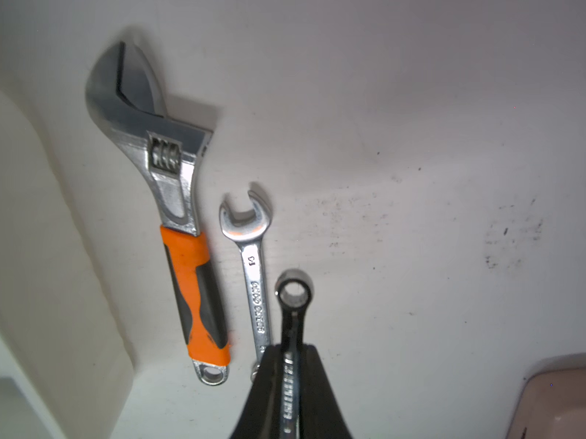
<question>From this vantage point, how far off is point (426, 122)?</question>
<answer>Looks like 13.4 centimeters.</answer>
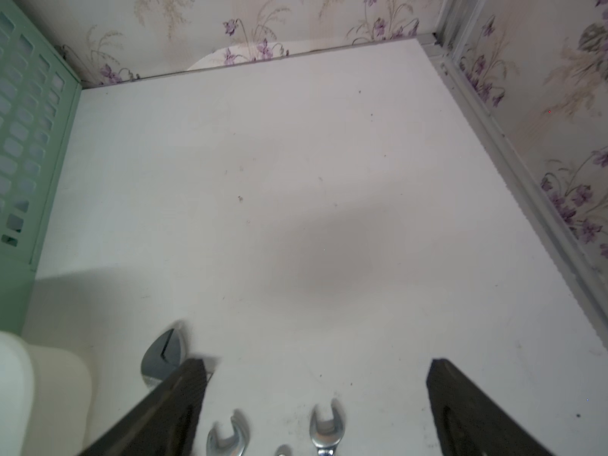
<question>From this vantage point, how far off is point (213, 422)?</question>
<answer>Looks like 20.1 centimeters.</answer>
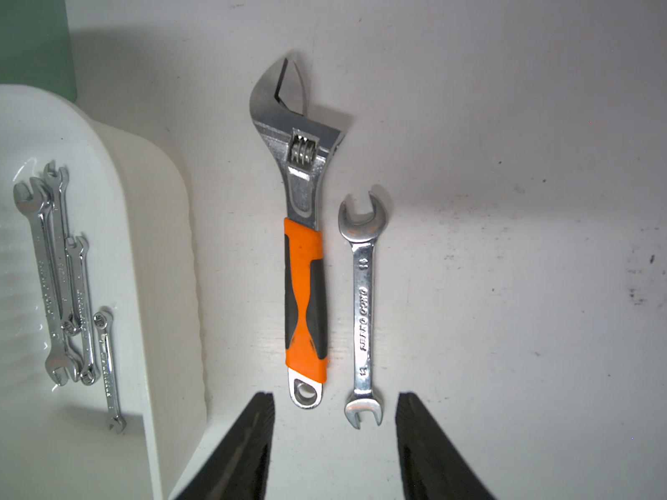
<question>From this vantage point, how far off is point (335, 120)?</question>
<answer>Looks like 16.5 centimeters.</answer>
